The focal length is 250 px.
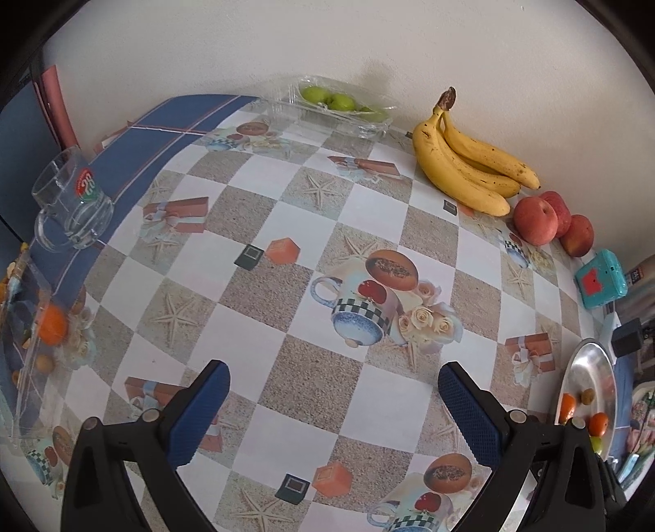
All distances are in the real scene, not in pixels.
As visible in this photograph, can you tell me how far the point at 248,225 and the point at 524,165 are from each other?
38.7 cm

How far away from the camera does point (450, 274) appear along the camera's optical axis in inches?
9.36

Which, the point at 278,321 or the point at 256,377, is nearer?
the point at 256,377

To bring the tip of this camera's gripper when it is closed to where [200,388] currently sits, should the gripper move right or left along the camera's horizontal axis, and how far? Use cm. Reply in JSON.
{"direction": "left", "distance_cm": 5.0}

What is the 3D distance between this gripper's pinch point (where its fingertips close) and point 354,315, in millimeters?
83

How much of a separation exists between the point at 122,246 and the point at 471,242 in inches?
15.83

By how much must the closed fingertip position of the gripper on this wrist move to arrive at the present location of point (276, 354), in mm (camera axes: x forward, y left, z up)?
(58, 43, -17)

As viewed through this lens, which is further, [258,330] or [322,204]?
[322,204]

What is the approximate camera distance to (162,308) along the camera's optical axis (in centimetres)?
18.9

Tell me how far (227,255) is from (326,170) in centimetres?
15.3

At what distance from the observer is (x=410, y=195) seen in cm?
27.7

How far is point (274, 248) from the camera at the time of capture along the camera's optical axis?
227mm

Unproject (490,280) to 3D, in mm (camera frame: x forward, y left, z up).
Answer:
(241, -177, 9)

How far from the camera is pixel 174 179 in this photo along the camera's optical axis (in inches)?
9.69

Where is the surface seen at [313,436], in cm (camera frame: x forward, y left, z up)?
(16.5, 1.4, -11.1)

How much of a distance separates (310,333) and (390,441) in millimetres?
111

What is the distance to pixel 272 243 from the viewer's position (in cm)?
22.9

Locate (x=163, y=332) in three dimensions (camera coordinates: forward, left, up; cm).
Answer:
(18.0, 14.6, -3.9)

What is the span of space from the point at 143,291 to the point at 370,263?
0.729 feet

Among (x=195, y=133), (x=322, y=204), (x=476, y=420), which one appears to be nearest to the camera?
(x=476, y=420)

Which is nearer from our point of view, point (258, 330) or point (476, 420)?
point (476, 420)

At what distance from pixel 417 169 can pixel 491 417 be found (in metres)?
0.330

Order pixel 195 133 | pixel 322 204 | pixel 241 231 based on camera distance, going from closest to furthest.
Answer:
pixel 241 231, pixel 322 204, pixel 195 133

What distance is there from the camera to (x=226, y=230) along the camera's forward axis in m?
0.229

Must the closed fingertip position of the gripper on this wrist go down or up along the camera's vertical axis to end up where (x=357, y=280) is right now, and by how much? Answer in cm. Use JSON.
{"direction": "up", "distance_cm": 4.2}

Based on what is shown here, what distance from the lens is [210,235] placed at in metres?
0.225

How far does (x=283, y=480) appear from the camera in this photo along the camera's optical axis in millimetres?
146
